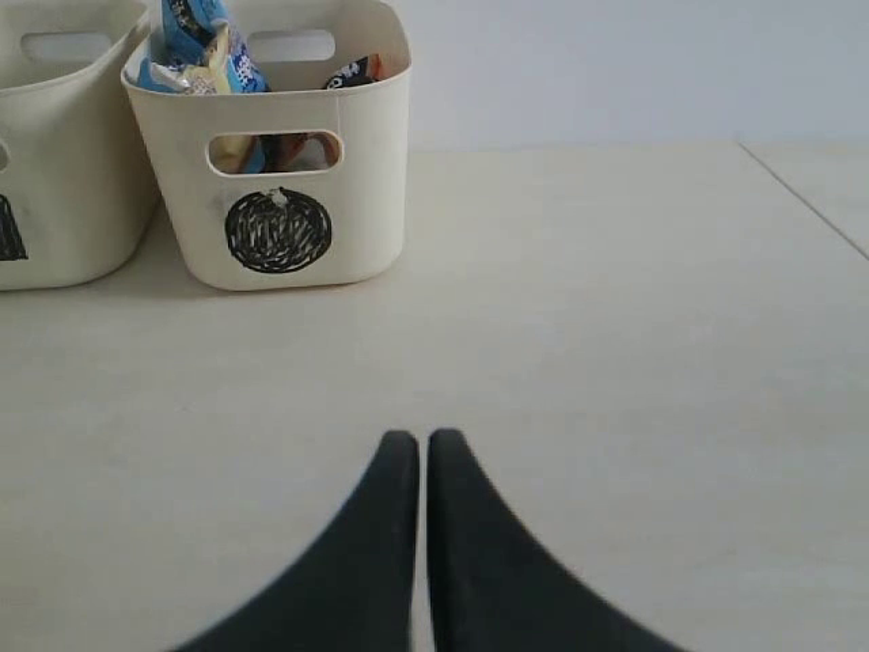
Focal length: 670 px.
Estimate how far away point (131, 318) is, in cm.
44.5
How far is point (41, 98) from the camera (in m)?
0.383
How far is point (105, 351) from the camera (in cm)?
41.8
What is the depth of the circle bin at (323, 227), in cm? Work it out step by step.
True span ≈ 15.8 cm
Edge pixels: (147, 145), (406, 145)
Apparent span = 406 - 147 = 259 px
Depth = focal length * true span / apparent span = 670 * 15.8 / 259 = 40.9 cm
